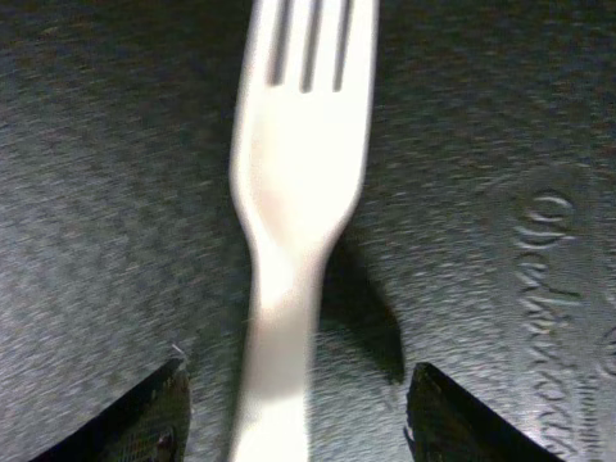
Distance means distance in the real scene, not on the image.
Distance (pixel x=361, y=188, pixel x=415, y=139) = 1.6 cm
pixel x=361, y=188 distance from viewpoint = 9.5 cm
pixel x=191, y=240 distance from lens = 9.4 cm
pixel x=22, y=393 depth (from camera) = 9.6 cm
